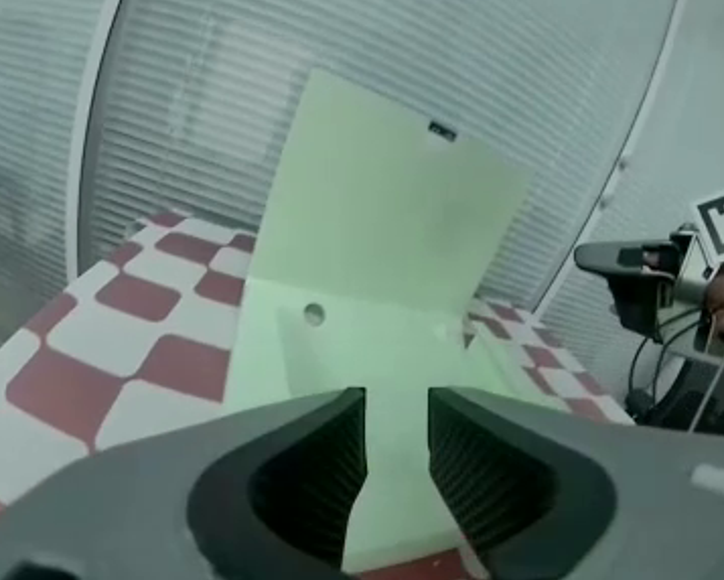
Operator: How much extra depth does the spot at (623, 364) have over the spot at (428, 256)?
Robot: 23.5 inches
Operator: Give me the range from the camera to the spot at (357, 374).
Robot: 13.5 inches
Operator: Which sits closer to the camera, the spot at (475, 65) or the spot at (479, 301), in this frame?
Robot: the spot at (475, 65)
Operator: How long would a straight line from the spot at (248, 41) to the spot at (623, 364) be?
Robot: 61.4 inches
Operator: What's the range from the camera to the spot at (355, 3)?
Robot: 14.9 inches
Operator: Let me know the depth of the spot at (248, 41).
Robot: 15.8 inches
